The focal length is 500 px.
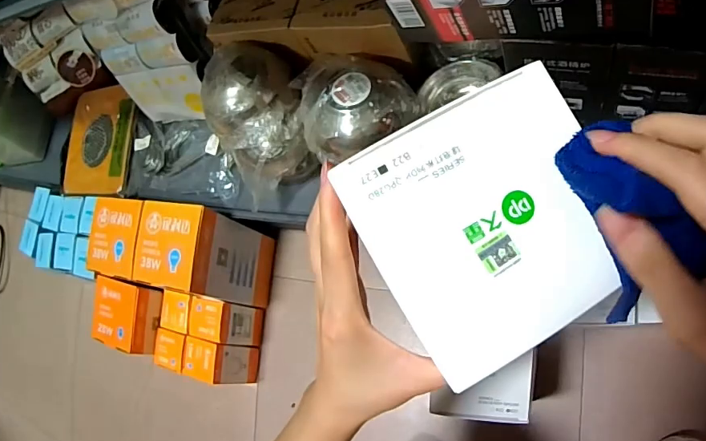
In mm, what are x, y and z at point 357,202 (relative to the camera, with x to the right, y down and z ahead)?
(2, -7, 197)

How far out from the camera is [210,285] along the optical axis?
0.681m

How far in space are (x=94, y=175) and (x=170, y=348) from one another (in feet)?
1.056

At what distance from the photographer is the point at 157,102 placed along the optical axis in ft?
2.344

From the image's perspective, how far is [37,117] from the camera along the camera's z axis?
2.960 ft

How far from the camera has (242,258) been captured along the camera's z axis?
0.735m

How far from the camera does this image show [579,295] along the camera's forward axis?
18.7 cm

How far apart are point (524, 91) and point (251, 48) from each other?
44.1 centimetres

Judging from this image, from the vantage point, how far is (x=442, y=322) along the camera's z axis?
0.192 metres

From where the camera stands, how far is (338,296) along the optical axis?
0.798ft

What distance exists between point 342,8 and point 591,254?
0.432 metres

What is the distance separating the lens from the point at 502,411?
0.467 m

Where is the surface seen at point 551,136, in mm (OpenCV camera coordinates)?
(83, -35, 192)

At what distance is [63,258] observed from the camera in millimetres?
759

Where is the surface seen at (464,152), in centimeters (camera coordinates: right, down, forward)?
(4.5, -2.7, 19.4)

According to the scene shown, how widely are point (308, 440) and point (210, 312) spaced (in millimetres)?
469
